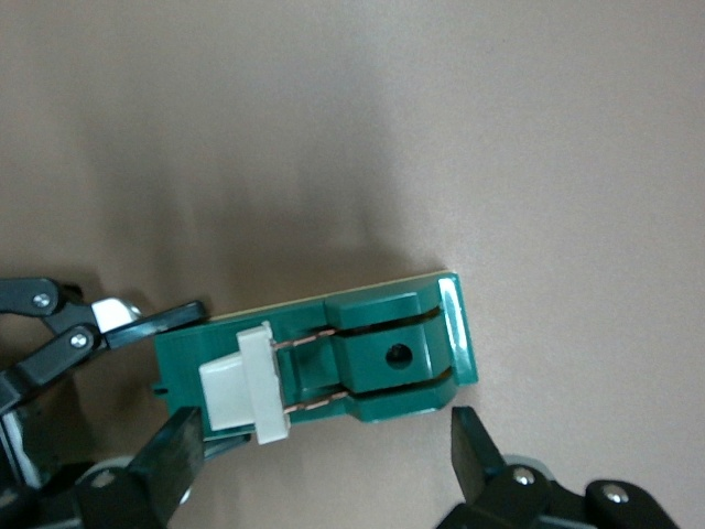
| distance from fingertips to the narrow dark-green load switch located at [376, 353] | 4.2 cm. |
